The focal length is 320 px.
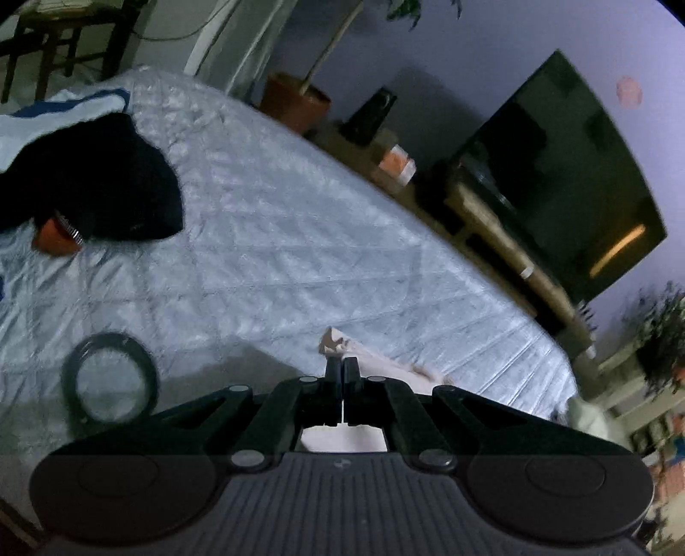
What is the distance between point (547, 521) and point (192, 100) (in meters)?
0.60

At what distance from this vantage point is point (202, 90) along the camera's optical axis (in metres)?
0.47

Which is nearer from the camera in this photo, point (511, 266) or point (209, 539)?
point (209, 539)

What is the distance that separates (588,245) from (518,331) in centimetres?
95.4

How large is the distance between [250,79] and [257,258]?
38.49 inches

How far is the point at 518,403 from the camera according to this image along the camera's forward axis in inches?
17.60

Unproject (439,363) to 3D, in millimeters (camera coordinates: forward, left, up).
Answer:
(384, -126, -91)

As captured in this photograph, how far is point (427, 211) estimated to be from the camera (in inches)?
43.25

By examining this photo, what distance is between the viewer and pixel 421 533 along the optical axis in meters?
0.04

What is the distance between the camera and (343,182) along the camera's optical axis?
20.73 inches

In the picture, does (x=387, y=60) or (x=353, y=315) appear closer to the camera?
(x=353, y=315)

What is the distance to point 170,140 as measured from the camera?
0.34m

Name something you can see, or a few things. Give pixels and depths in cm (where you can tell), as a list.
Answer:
- black ring (109, 377)
- TV (557, 171): 96.4 cm
- pink garment (334, 342)

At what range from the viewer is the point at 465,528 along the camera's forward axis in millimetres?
39

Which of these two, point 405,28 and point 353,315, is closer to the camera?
point 353,315

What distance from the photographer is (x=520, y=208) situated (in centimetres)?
111.0

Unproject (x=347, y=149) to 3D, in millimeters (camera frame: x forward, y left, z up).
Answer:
(1054, -26, 501)

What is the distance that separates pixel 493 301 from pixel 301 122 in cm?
79.3
